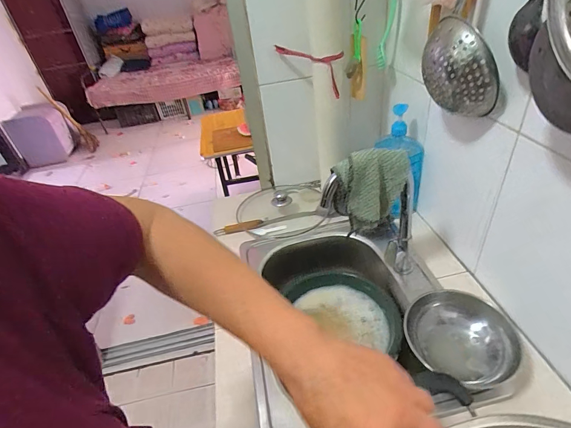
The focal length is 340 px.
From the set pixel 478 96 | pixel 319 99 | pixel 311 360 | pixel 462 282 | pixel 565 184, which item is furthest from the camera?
pixel 319 99

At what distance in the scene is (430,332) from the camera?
0.593 metres

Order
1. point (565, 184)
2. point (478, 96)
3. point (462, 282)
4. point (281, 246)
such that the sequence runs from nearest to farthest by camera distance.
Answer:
point (565, 184) → point (478, 96) → point (462, 282) → point (281, 246)

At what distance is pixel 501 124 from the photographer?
0.558 meters

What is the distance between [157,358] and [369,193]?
1297mm

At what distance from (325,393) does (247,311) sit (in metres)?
0.088

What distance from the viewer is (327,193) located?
0.574 metres

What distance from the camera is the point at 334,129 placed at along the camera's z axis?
1.072 metres

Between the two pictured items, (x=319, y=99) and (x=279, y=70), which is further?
(x=319, y=99)

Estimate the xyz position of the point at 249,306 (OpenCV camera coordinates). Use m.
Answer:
(-0.031, 0.079, 0.287)

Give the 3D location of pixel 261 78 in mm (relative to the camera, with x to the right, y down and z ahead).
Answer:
(-67, -369, 915)

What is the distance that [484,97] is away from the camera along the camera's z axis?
1.754ft

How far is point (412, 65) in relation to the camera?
0.893 metres

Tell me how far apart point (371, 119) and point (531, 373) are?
32.32 inches

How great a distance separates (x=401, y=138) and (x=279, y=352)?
70.0 cm

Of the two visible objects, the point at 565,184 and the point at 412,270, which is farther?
the point at 412,270

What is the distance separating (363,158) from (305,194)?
0.475 metres

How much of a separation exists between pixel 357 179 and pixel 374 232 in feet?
1.087

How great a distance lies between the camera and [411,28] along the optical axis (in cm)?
81.4

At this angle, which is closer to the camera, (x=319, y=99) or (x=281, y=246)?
(x=281, y=246)

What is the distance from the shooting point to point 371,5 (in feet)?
2.644

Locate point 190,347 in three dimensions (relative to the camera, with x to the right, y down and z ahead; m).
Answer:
(-0.416, 0.583, 1.469)

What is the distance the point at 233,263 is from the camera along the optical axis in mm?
312
